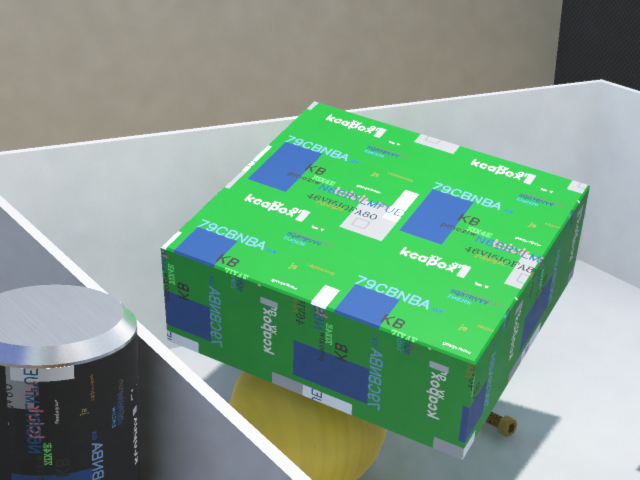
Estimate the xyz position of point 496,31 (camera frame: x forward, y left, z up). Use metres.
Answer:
(4.192, -0.600, 0.709)

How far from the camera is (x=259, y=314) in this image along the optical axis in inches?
18.35

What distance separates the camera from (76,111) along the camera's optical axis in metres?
3.317

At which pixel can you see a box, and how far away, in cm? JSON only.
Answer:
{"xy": [376, 272], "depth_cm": 46.3}

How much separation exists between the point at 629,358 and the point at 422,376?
253mm

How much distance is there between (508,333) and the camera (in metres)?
0.458

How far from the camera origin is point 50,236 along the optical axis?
0.591 m

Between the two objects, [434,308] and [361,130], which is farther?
[361,130]

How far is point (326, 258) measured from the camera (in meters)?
0.468

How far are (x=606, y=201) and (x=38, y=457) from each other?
0.491 m

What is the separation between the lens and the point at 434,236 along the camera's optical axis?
18.92 inches

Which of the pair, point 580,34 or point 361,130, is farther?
point 580,34

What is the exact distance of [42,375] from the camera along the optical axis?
1.140ft

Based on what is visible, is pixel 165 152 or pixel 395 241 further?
pixel 165 152

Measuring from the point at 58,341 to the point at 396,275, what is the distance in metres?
0.151

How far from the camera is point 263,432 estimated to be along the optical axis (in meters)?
0.490

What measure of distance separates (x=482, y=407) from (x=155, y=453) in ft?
0.426

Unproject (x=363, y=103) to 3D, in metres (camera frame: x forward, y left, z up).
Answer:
(3.928, -0.139, 0.435)
